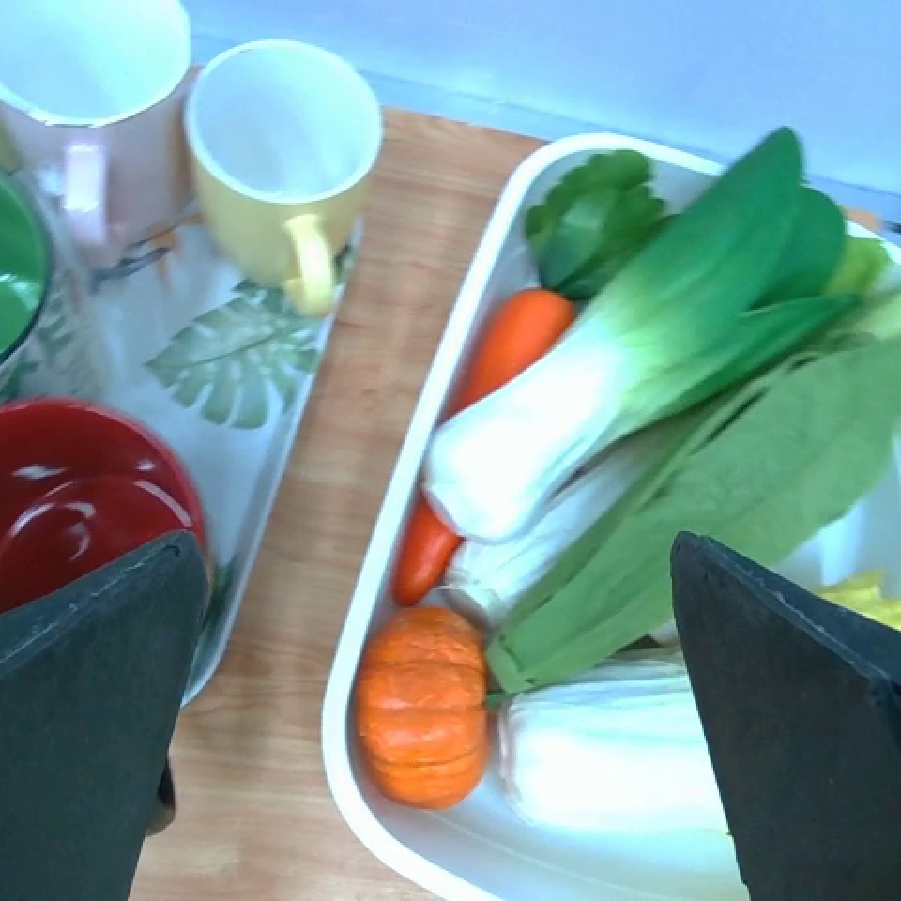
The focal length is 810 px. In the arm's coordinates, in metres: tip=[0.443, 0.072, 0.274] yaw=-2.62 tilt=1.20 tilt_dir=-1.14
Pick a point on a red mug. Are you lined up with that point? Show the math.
Red mug: at (49, 487)
Spot straight below the gripper: (341, 627)
Offset right in the picture ~ -0.122 m
Offset up in the picture ~ 0.060 m
Picture right, in the arm's axes = (cos(yaw), sin(yaw)) = (cos(-2.62), sin(-2.62)) = (-0.867, -0.498)
Picture up, in the arm's axes = (-sin(yaw), cos(yaw)) = (0.498, -0.867)
Move = offset right * picture right + offset up * picture up = -0.122 * (-0.867, -0.498) + 0.060 * (0.498, -0.867) = (0.136, 0.009) m
Target = tip + move = (0.443, 0.072) + (0.136, 0.009) = (0.579, 0.081) m
Distance to move = sqrt(0.136**2 + 0.009**2) = 0.136 m
Lined up (within 0.02 m)? 0.136 >= 0.02, so no
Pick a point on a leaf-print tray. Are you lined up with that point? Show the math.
Leaf-print tray: at (209, 346)
Spot straight below the gripper: (341, 627)
Offset right in the picture ~ -0.066 m
Offset up in the picture ~ 0.145 m
Picture right, in the arm's axes = (cos(yaw), sin(yaw)) = (cos(-2.62), sin(-2.62)) = (-0.867, -0.498)
Picture up, in the arm's axes = (-sin(yaw), cos(yaw)) = (0.498, -0.867)
Move = offset right * picture right + offset up * picture up = -0.066 * (-0.867, -0.498) + 0.145 * (0.498, -0.867) = (0.129, -0.093) m
Target = tip + move = (0.443, 0.072) + (0.129, -0.093) = (0.572, -0.021) m
Distance to move = sqrt(0.129**2 + (-0.093)**2) = 0.159 m
Lined up (within 0.02 m)? 0.159 >= 0.02, so no
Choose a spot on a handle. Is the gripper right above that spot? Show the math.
Handle: at (308, 290)
Spot straight below the gripper: (341, 627)
Offset right in the picture ~ -0.019 m
Offset up in the picture ~ 0.134 m
Picture right, in the arm's axes = (cos(yaw), sin(yaw)) = (cos(-2.62), sin(-2.62)) = (-0.867, -0.498)
Picture up, in the arm's axes = (-sin(yaw), cos(yaw)) = (0.498, -0.867)
Move = offset right * picture right + offset up * picture up = -0.019 * (-0.867, -0.498) + 0.134 * (0.498, -0.867) = (0.083, -0.107) m
Target = tip + move = (0.443, 0.072) + (0.083, -0.107) = (0.526, -0.035) m
Distance to move = sqrt(0.083**2 + (-0.107)**2) = 0.135 m
Lined up (within 0.02 m)? 0.135 >= 0.02, so no
